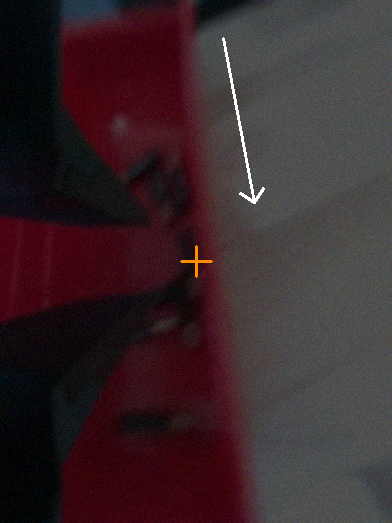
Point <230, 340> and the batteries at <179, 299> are 4cm apart.
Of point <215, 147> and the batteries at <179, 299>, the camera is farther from point <215, 147>.
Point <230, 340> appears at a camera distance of 22cm.
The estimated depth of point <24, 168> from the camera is 4cm.
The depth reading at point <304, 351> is 21cm.
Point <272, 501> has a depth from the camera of 19cm.
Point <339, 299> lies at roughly 21cm from the camera.
